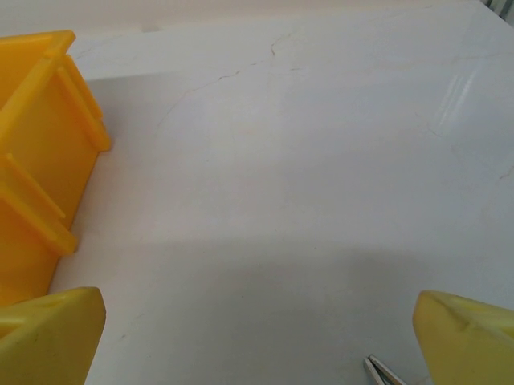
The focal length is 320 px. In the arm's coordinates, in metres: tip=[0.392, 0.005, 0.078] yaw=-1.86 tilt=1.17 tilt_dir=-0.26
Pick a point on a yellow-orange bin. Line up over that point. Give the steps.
Yellow-orange bin: pixel (54, 136)
Where the gripper would land: (269, 358)
Gap right in the picture ~ -0.121 m
Gap up in the picture ~ 0.107 m
Picture right, in the arm's axes = (cos(yaw), sin(yaw)) = (cos(-1.86), sin(-1.86)) = (-0.285, -0.958)
Picture up, in the arm's axes = (-sin(yaw), cos(yaw)) = (0.958, -0.285)
Move = gap right * picture right + gap up * picture up = -0.121 * (-0.285, -0.958) + 0.107 * (0.958, -0.285) = (0.137, 0.085) m
Goal = tip + move = (0.392, 0.005) + (0.137, 0.085) = (0.529, 0.090) m
Distance to move = sqrt(0.137**2 + 0.085**2) = 0.161 m
Already lined up (within 0.02 m)? 0.161 >= 0.02, so no
